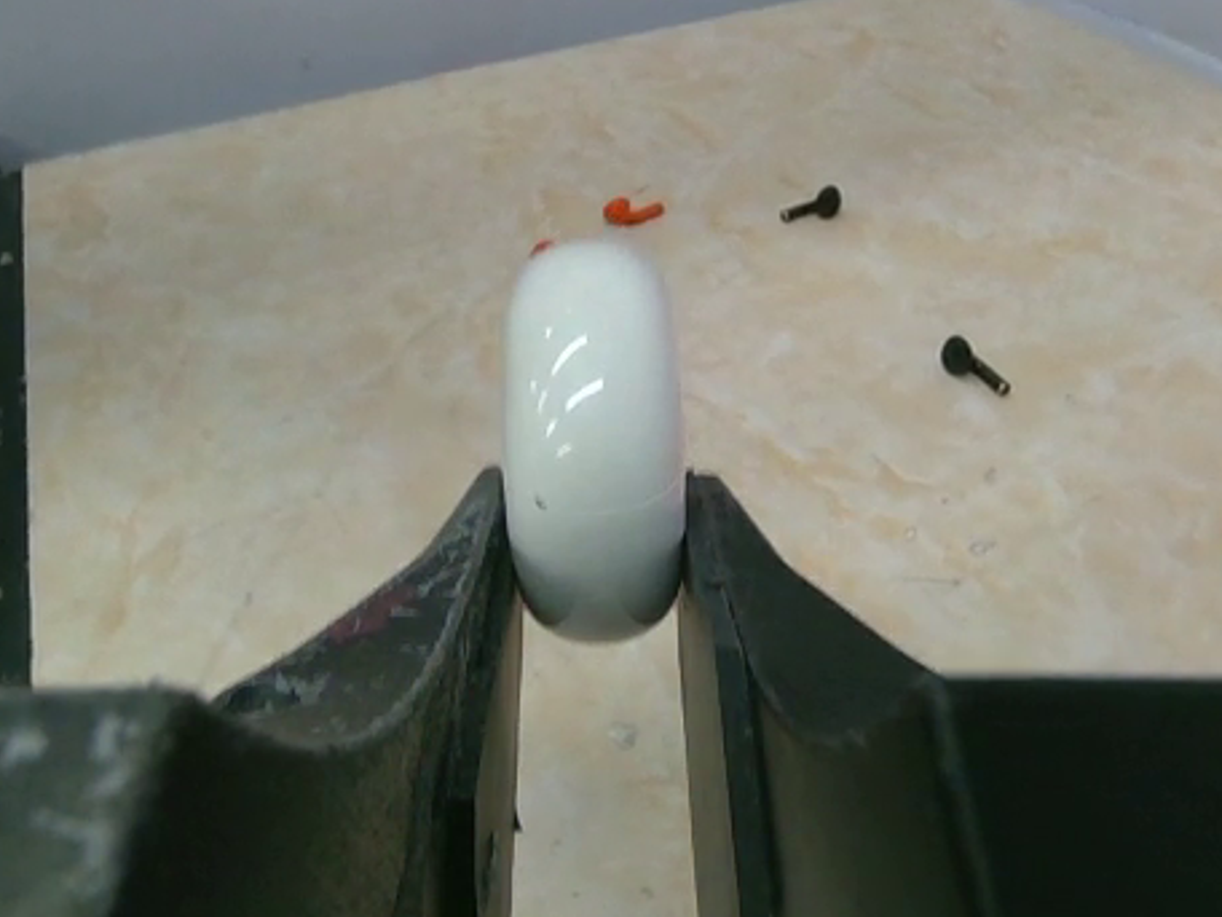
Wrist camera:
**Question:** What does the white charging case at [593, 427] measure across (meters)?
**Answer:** Something like 0.020 metres.

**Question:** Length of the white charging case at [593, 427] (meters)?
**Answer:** It measures roughly 0.047 metres.

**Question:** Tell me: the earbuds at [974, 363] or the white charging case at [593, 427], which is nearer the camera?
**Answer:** The nearer one is the white charging case.

